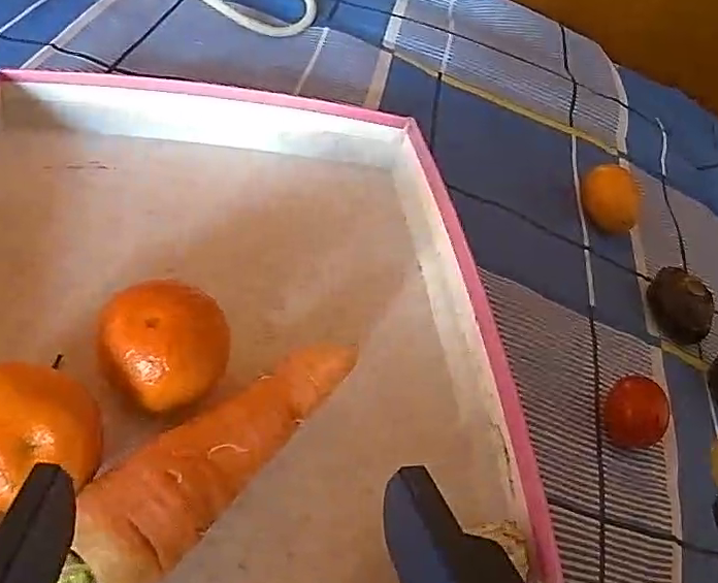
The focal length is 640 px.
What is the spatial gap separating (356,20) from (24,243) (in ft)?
0.93

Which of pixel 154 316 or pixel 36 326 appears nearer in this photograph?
pixel 154 316

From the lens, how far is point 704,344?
31.8 centimetres

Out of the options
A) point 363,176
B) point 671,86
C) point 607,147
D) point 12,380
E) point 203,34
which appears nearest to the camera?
point 12,380

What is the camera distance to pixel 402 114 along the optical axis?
34.9 cm

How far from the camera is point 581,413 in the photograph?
254 mm

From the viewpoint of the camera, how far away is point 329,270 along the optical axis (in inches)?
9.84

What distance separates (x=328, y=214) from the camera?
0.27 metres

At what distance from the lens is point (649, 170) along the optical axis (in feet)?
1.35

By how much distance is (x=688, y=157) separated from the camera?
0.44 m

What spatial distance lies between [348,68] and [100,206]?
0.19 metres

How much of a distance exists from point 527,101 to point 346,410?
284mm

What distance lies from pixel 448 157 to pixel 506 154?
4.5cm

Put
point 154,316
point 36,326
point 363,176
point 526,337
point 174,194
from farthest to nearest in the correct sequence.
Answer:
point 363,176, point 526,337, point 174,194, point 36,326, point 154,316

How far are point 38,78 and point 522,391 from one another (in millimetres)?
239

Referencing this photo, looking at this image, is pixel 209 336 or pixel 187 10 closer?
pixel 209 336

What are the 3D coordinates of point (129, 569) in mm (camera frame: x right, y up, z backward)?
(-51, -65, -131)

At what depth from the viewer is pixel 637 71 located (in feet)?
1.69

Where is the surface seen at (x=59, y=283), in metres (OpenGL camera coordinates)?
(-0.104, 0.003, -0.205)

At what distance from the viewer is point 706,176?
17.14 inches

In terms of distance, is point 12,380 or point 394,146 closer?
point 12,380

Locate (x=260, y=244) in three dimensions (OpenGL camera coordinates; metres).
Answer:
(-0.038, 0.019, -0.246)

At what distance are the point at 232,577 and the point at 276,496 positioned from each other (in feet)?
0.10
